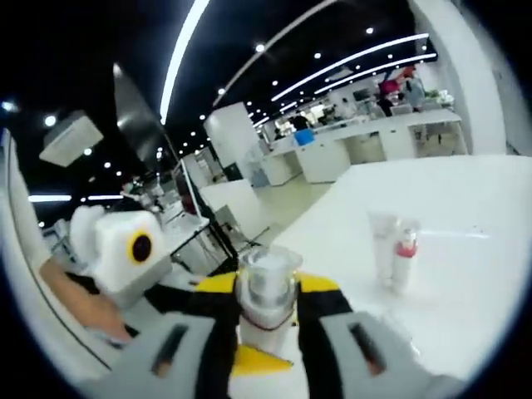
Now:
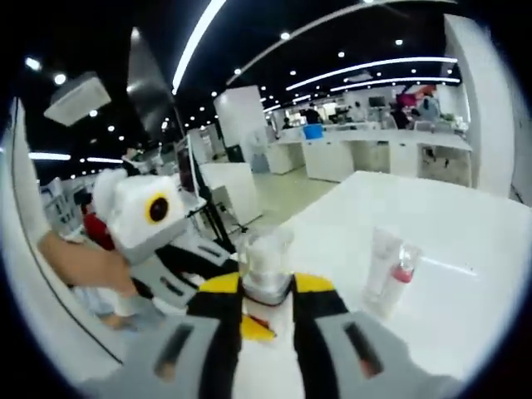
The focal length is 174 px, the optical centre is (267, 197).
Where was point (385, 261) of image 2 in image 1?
[386, 240]
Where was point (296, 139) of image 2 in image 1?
[289, 147]
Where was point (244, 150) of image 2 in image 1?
[241, 167]
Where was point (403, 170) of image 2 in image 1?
[399, 156]
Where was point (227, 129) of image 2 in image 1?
[221, 149]
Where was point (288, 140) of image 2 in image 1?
[282, 150]
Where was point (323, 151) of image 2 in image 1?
[318, 154]
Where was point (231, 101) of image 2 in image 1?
[220, 122]
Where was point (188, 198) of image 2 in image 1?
[192, 220]
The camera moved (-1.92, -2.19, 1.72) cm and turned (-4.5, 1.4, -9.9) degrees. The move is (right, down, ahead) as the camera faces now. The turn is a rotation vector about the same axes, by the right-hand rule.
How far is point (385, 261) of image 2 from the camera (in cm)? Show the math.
In image 1: (386, 240)
Lens distortion: too large to triangulate
Estimated depth: about 22.4 cm
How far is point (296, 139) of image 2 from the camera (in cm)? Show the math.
In image 1: (289, 147)
Lens distortion: small
Without the rotation = (289, 147) rotated by (4.5, -1.4, 9.9) degrees = (295, 136)
Shift in y = 136 - 139 = -3 px, too small to triangulate
Estimated depth: about 322.0 cm
